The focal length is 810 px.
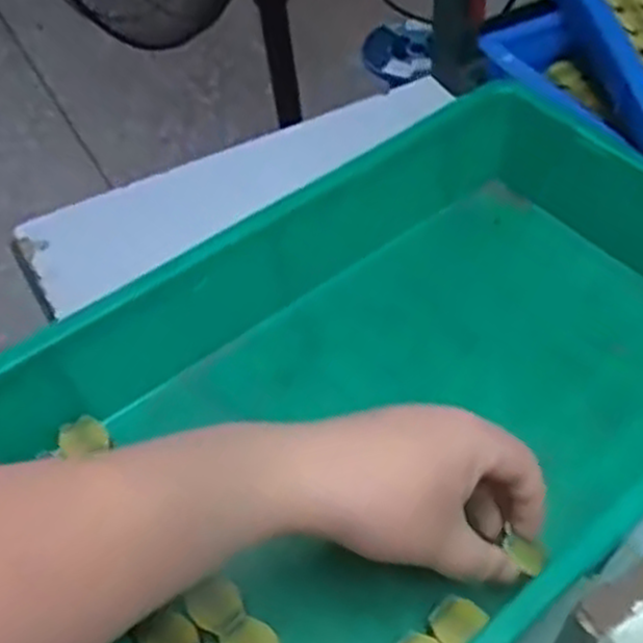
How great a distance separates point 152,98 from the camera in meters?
1.925

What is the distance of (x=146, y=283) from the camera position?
0.474 m

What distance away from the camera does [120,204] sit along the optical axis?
2.111ft

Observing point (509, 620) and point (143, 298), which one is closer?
point (509, 620)

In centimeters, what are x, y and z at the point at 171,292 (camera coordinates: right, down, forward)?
(-8.6, -1.5, 48.4)

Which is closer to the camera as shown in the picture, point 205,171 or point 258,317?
point 258,317

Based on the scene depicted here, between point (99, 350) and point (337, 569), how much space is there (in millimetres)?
182

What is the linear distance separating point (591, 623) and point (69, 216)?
1.612 feet

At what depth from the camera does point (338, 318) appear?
531 mm

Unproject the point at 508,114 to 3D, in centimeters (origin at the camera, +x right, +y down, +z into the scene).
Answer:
(13.1, -14.3, 57.6)

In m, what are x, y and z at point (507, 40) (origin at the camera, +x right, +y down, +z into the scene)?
(0.149, -0.222, 0.662)

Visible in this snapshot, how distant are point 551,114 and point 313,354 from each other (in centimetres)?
23.8

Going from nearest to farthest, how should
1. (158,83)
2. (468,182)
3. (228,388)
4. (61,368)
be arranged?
1. (61,368)
2. (228,388)
3. (468,182)
4. (158,83)

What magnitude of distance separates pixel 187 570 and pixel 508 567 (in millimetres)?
154

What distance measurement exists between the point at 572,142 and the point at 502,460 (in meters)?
0.286

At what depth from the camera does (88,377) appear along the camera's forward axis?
47.4 cm

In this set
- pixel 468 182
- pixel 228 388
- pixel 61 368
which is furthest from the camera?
pixel 468 182

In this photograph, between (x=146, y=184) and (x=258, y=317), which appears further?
(x=146, y=184)

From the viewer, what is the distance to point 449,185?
0.570 m

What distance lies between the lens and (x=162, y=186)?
0.656 m

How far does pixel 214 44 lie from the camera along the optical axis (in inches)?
74.40

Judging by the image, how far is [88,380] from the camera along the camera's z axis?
0.475 meters

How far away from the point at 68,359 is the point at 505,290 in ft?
0.876
